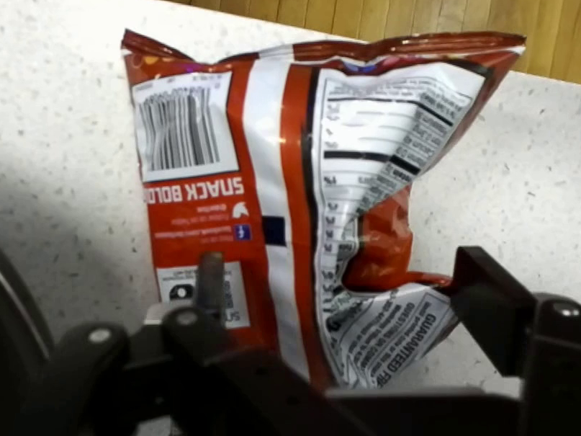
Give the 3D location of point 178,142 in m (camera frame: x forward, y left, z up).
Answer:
(0.169, 0.037, 0.025)

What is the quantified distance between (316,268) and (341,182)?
26 millimetres

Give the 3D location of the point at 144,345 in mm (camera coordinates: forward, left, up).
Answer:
(114, 32, -28)

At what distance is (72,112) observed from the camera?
18.9 cm

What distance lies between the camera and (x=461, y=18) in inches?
47.43

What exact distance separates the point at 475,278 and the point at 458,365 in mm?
100

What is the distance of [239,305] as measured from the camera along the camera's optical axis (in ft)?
0.588

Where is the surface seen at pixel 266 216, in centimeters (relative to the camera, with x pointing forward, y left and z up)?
(16.5, 0.8, 0.0)

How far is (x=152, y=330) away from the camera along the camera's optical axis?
11.9cm

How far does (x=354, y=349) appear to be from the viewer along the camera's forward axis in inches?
6.98

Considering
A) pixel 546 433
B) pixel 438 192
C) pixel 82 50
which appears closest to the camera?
pixel 546 433

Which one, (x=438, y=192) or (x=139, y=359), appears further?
(x=438, y=192)

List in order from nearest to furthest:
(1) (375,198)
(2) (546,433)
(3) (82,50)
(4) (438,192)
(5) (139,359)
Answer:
1. (2) (546,433)
2. (5) (139,359)
3. (1) (375,198)
4. (3) (82,50)
5. (4) (438,192)

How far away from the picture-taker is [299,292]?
16.1 centimetres

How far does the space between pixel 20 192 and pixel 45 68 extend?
0.047m

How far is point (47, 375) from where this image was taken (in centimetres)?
9.5

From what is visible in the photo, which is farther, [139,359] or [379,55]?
[379,55]

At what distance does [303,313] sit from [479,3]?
1.238 metres

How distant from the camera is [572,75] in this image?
1295mm

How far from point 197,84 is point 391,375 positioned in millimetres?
115

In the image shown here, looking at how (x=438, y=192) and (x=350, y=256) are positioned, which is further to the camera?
(x=438, y=192)

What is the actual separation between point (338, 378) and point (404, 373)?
0.086 m

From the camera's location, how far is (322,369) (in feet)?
0.540
